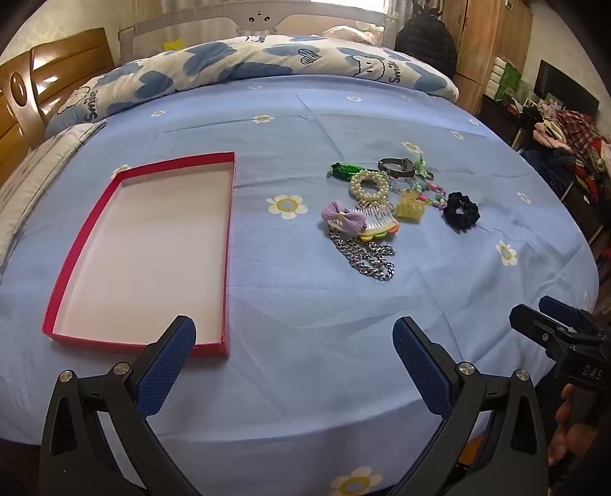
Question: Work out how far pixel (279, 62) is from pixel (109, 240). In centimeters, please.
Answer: 82.9 centimeters

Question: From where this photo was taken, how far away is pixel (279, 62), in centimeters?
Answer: 66.4 centimeters

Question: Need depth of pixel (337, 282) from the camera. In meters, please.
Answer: 0.218 meters

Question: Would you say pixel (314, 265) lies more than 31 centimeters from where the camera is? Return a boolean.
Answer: False

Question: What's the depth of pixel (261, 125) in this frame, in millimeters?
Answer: 438 millimeters

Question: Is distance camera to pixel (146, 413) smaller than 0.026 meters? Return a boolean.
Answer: False

